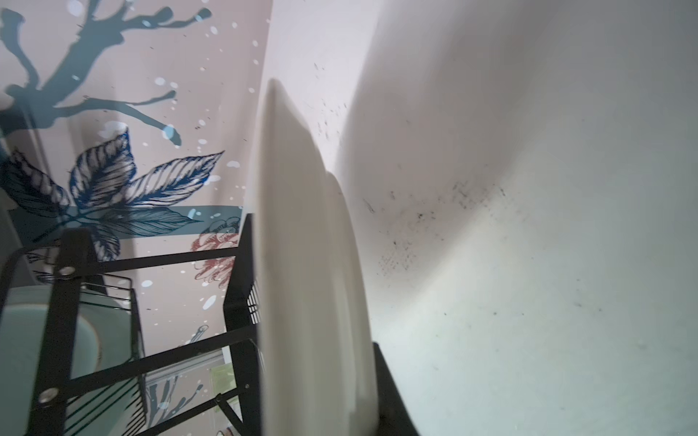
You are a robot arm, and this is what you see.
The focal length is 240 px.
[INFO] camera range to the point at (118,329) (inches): 11.0
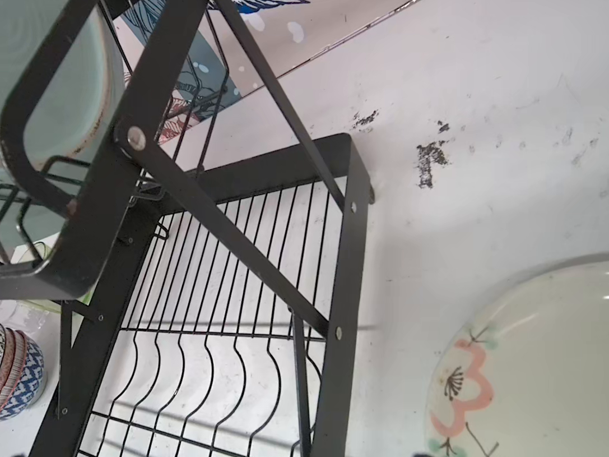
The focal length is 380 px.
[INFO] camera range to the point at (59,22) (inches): 4.3
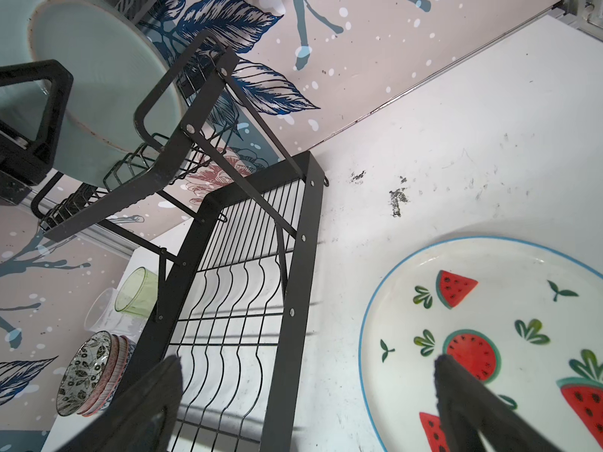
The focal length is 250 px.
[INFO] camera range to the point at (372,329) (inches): 10.2
